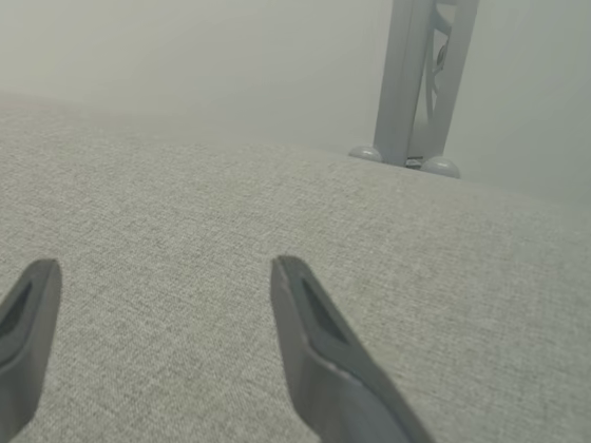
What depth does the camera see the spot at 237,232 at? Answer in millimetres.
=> 232 mm.
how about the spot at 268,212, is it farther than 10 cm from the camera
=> Yes.
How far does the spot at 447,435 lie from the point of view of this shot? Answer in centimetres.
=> 15.8 cm.
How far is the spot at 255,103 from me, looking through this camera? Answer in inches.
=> 24.9 in.
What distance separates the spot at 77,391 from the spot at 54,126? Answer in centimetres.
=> 25.1 cm.
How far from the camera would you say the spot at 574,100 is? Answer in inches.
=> 20.1 in.
